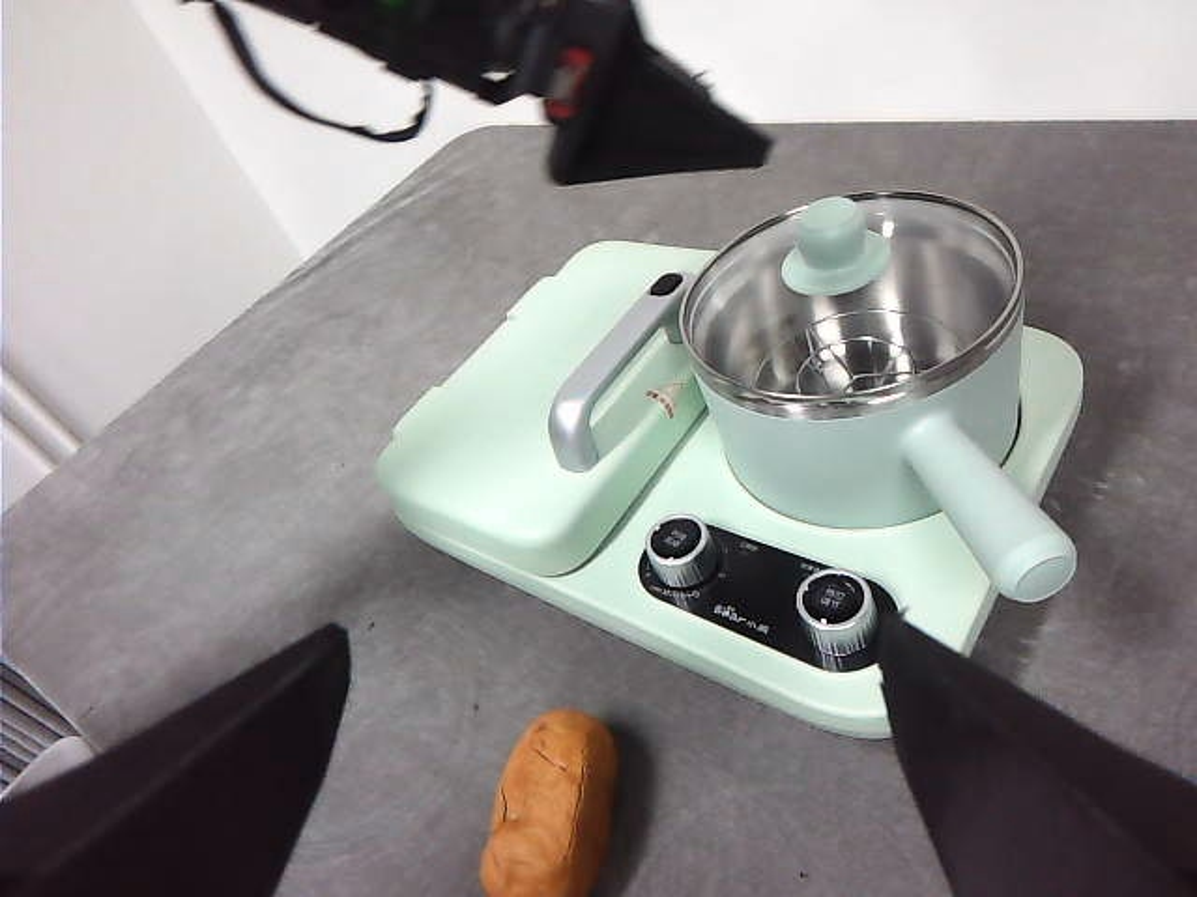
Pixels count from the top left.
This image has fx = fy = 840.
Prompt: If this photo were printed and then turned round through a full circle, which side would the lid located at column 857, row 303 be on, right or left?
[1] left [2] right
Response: 2

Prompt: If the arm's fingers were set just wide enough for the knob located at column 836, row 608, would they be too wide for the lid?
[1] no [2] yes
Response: 1

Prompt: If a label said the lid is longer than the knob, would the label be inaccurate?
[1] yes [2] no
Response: 2

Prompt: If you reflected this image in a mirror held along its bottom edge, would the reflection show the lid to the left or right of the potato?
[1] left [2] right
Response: 2

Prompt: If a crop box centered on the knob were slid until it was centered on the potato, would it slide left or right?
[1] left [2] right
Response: 1

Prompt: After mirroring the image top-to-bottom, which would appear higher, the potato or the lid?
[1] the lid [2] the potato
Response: 2

